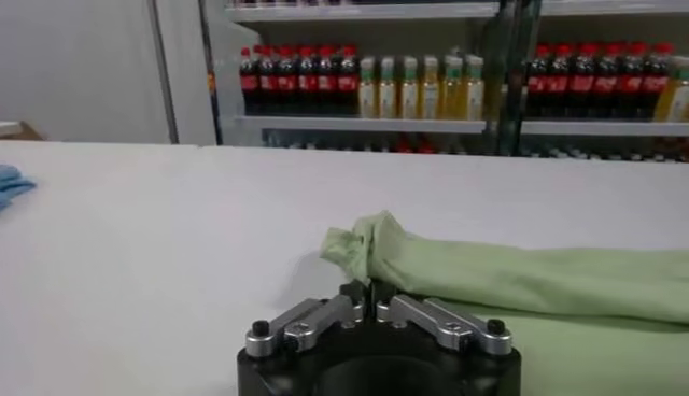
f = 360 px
far object the point at 156,56 vs the point at 355,114: the point at 156,56
far object the point at 125,103 vs the point at 233,138: the point at 125,103
far object the point at 33,164 vs the point at 85,110: the point at 85,110
